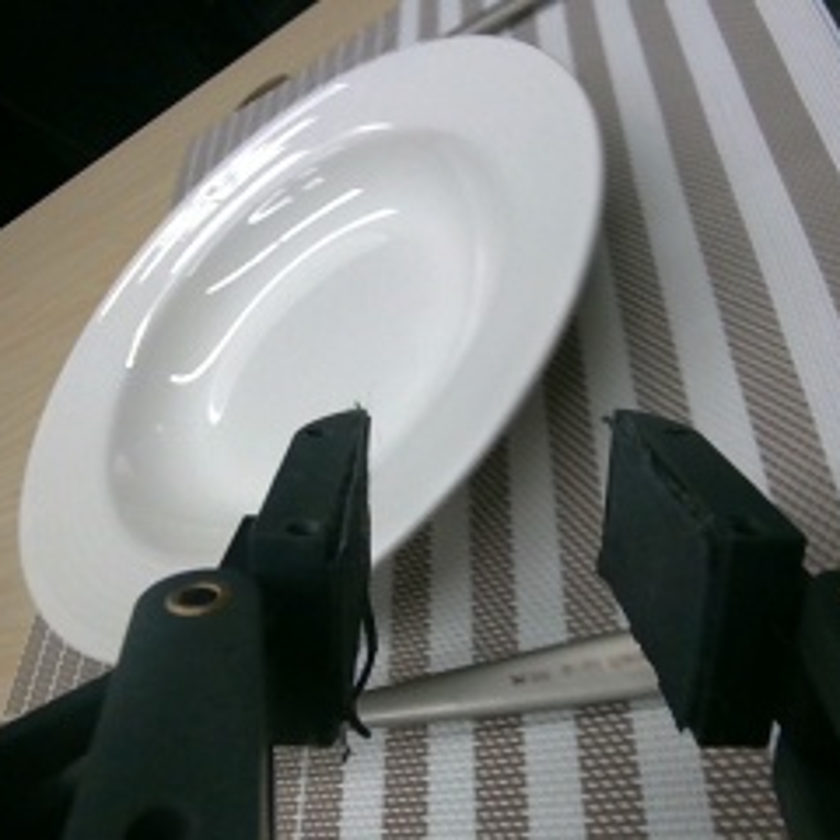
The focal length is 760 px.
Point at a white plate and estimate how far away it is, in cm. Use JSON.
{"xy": [355, 274], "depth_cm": 26.4}
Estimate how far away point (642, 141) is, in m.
0.224
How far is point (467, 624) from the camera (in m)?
0.172
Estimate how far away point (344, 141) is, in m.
0.271
